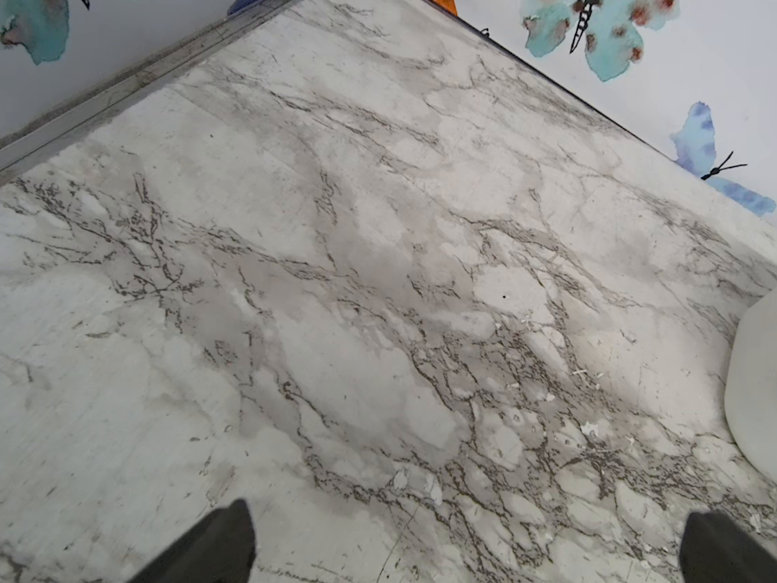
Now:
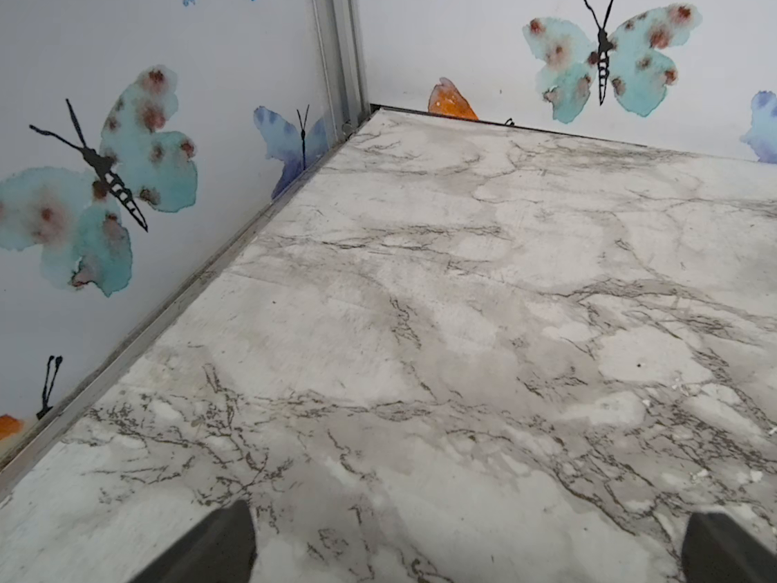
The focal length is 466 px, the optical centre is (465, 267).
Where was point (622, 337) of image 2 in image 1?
[500, 271]
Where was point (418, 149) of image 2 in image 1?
[388, 27]
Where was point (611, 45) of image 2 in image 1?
[597, 1]
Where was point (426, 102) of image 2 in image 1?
out of view
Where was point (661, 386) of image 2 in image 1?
[513, 317]
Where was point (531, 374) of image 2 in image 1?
[420, 276]
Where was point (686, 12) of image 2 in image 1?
[669, 1]
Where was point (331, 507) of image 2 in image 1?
[229, 327]
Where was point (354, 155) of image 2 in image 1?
[324, 7]
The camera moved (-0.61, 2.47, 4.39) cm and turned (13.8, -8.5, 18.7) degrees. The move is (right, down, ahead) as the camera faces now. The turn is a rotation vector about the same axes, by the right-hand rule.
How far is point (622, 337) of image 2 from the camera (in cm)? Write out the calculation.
Same point in image 1: (500, 271)
Lens distortion: small
Corrected for the turn = (500, 271) rotated by (-13.8, 8.5, -18.7) degrees = (590, 361)
Parallax in x = 590 − 622 = -32 px
Pixels from centre = 590 − 465 = 125 px
Depth = (focal length × move right − pixels from centre × move ahead) ÷ parallax = (466 × (-0.61) − 125 × 4.39) ÷ (-32) = (-284.26 − 548.75) ÷ (-32) = -833.01 ÷ (-32) = 26.0 cm
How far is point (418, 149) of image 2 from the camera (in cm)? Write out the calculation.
Same point in image 1: (388, 27)
Lens distortion: small, but non-square pixels can throw off triangulation
Estimated depth ≈ 42.3 cm
